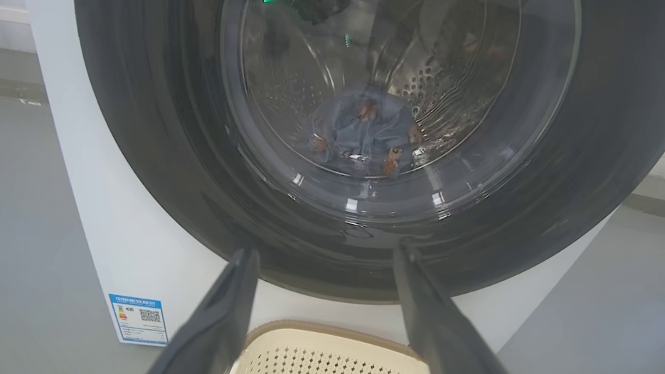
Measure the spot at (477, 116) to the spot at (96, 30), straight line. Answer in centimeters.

Roughly 35.5cm

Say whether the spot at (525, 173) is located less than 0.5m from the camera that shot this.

Yes

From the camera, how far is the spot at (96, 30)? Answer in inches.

Roughly 9.6in

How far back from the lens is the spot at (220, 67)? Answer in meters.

Roughly 0.295m

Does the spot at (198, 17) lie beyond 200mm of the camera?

Yes

